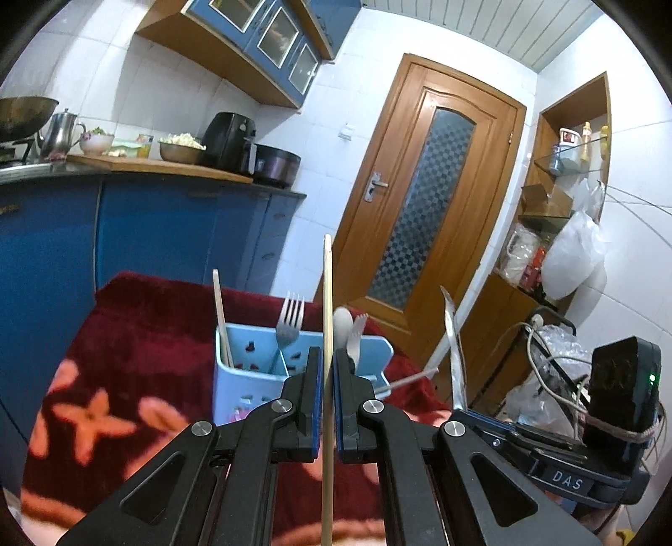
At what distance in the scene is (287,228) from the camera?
154.1 cm

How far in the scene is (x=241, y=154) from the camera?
3.327 feet

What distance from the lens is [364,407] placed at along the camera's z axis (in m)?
0.078

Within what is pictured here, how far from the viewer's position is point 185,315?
37.1cm

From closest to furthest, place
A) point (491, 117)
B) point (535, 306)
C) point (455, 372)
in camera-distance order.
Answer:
point (455, 372), point (535, 306), point (491, 117)

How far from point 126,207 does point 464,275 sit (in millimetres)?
1613

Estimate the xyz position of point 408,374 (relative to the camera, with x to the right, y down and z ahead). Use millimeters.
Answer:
(137, 152, 421)

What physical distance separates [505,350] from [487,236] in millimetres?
1010

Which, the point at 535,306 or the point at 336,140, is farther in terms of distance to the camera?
the point at 336,140

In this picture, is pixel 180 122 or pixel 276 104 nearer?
pixel 180 122

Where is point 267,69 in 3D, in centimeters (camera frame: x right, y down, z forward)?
(-29.0, -100.6, 85.3)

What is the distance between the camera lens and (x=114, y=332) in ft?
0.856

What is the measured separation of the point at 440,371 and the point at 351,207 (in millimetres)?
1119

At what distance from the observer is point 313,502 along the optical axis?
17.8 cm

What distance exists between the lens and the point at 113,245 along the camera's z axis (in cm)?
44.2

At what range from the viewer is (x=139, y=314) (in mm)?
319

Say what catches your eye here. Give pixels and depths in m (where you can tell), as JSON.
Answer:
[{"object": "steel kettle", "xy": [60, 132]}, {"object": "white plastic bag", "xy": [571, 256]}, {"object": "wooden door", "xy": [424, 197], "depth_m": 1.370}]

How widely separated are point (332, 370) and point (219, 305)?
0.136 meters
